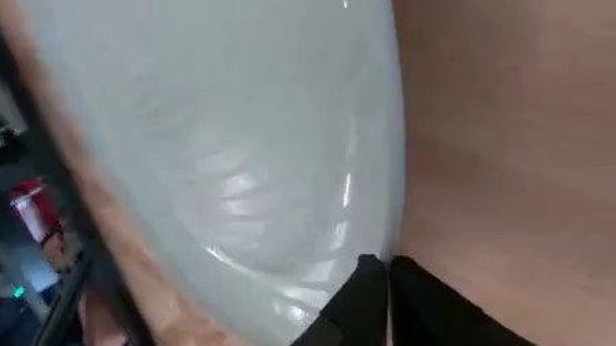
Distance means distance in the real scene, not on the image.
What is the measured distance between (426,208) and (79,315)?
562 mm

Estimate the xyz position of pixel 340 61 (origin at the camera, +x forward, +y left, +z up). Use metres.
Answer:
(0.132, -0.010, 0.032)

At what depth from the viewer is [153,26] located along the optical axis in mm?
201

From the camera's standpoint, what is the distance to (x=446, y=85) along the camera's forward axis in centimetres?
11.4

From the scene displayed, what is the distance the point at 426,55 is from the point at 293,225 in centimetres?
8.7

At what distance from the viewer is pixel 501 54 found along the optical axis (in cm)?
9.9

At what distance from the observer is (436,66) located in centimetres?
11.4

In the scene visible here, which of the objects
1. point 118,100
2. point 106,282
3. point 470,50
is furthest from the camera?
point 106,282

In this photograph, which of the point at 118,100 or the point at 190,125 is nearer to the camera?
the point at 190,125

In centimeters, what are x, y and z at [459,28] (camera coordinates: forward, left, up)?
(10.5, -3.6, 3.4)

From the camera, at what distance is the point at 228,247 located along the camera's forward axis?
21.4 centimetres

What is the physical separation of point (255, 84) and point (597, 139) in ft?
0.370

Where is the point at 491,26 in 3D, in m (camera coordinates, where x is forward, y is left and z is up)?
(0.098, -0.041, 0.033)

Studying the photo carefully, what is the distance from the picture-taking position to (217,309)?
9.16 inches

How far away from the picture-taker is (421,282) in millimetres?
86

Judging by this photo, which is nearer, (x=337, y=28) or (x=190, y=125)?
(x=337, y=28)

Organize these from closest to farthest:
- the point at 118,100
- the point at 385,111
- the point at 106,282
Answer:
the point at 385,111 → the point at 118,100 → the point at 106,282

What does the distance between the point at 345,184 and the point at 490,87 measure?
2.33 inches

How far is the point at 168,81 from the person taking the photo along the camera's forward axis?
20.9 cm

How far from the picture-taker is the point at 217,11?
6.48 inches

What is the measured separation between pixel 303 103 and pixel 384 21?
0.043 metres
